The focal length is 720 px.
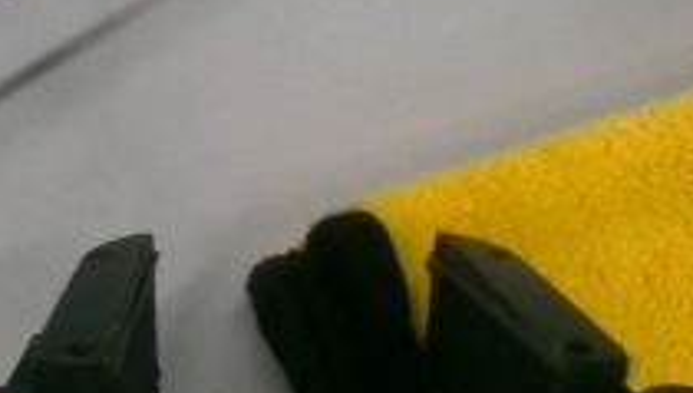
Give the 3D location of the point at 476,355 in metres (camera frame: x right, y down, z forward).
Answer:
(0.015, 0.019, 0.086)

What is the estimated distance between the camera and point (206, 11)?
0.490 ft

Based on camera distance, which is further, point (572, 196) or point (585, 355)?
point (572, 196)

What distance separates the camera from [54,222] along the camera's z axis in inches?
4.74

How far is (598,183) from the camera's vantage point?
0.438ft

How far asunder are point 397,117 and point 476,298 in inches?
2.70

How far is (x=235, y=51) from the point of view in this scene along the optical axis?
147mm

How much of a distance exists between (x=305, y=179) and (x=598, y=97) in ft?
0.222

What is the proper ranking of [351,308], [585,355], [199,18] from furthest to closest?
1. [199,18]
2. [351,308]
3. [585,355]

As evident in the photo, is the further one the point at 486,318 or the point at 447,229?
the point at 447,229

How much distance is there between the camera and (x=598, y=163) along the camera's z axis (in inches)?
5.48

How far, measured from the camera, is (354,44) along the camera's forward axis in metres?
0.155

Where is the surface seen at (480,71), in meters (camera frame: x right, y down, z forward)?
(0.027, -0.026, 0.159)

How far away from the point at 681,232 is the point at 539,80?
42 millimetres

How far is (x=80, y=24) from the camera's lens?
0.461 ft

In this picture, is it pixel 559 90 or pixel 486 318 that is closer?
pixel 486 318

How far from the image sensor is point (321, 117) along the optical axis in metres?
0.144

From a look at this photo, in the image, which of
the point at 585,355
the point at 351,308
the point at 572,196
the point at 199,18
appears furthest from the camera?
the point at 199,18

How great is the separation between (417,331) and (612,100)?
8.6 cm

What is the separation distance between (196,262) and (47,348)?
0.057m

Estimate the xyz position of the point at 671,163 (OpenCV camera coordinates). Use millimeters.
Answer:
(59, -6, 145)

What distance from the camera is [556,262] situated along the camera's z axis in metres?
0.118
